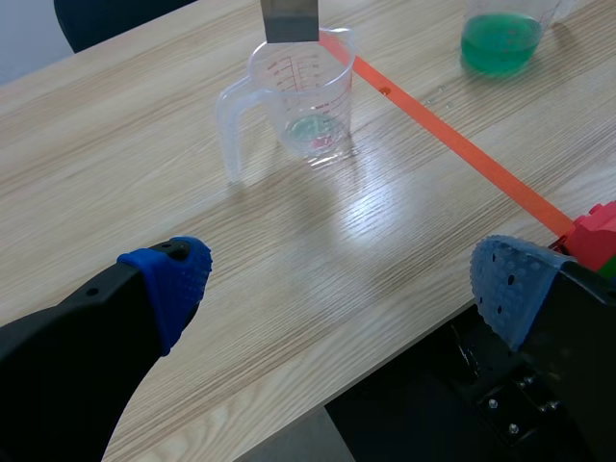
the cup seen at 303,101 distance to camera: 30.6 cm
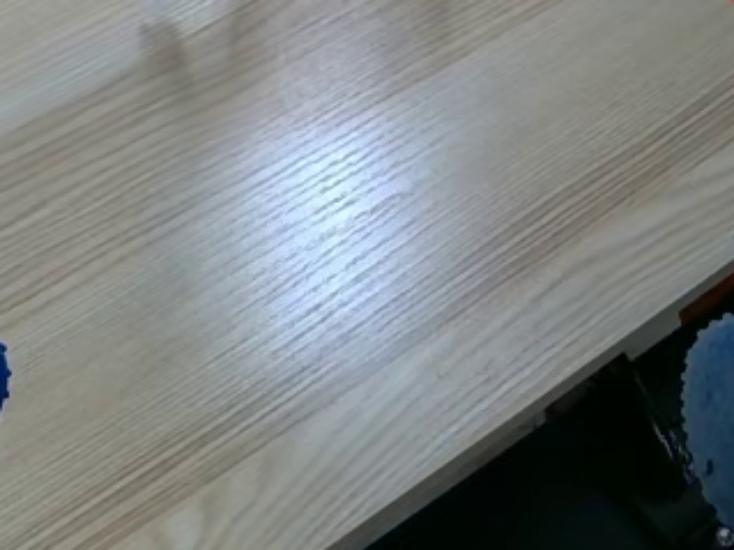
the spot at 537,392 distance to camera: 28.9 cm
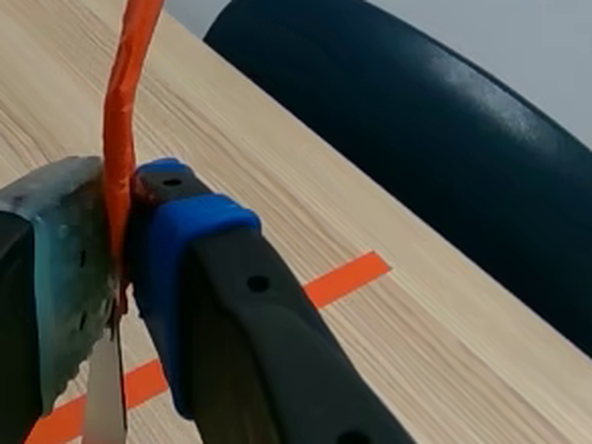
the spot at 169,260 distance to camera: 10.5 cm
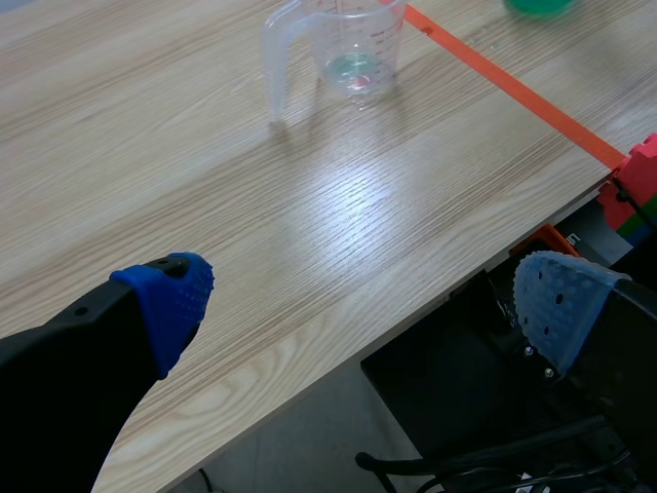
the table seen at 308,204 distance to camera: 32.5 cm
